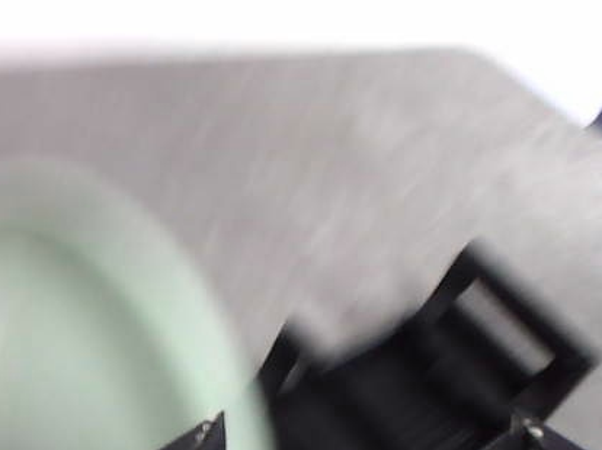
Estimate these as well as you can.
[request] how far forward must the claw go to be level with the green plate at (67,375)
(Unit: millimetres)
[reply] 102 millimetres.
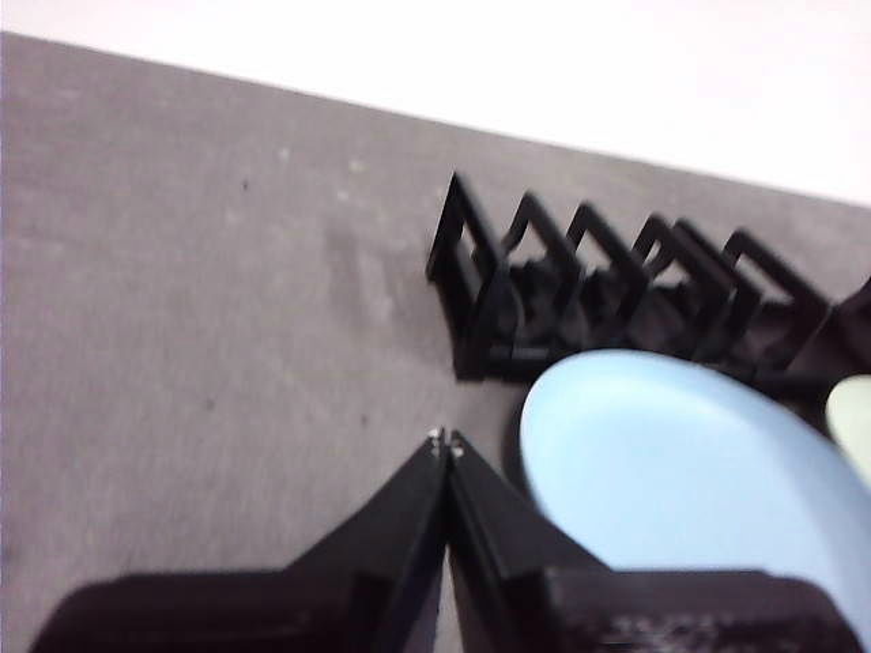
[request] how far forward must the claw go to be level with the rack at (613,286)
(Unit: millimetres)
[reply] 305 millimetres.
